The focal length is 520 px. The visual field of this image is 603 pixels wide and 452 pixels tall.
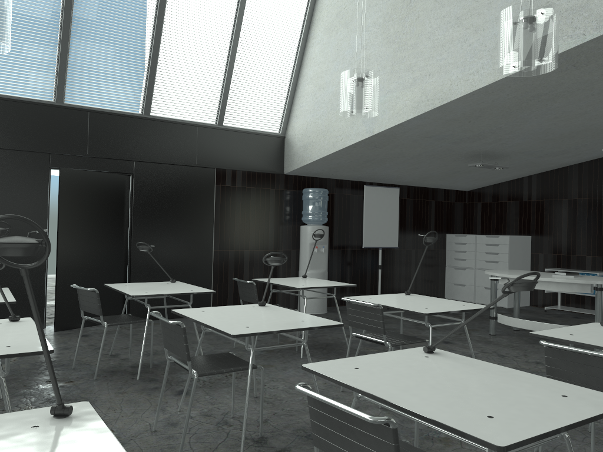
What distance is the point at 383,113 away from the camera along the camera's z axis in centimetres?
586

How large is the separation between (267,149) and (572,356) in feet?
18.5

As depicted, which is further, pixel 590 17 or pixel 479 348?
pixel 479 348

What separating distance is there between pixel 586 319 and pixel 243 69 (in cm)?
590

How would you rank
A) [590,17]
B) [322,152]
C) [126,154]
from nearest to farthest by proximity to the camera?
1. [590,17]
2. [126,154]
3. [322,152]

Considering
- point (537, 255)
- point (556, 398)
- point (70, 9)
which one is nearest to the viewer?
point (556, 398)

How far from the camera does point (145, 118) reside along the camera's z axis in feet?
21.2

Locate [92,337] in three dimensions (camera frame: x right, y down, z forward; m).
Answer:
(-2.20, 1.17, 5.49)

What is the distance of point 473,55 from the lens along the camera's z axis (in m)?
4.87

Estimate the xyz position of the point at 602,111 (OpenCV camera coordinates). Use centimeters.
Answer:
(326, -124, 565)

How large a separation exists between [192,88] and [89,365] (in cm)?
376

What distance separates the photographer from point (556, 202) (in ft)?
27.3

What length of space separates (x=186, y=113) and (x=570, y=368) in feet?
18.4

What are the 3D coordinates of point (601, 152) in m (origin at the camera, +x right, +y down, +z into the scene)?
(4.28, -1.05, 7.44)

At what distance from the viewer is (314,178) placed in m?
7.87

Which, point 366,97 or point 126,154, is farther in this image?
point 126,154

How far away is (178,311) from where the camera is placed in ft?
10.7

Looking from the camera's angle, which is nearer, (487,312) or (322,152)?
(322,152)

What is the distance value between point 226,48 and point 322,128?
1.62m

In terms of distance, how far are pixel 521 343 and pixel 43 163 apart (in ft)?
18.5

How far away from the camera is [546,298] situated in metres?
8.43

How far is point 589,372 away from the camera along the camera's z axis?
2.27 meters

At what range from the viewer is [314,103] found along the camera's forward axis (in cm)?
701
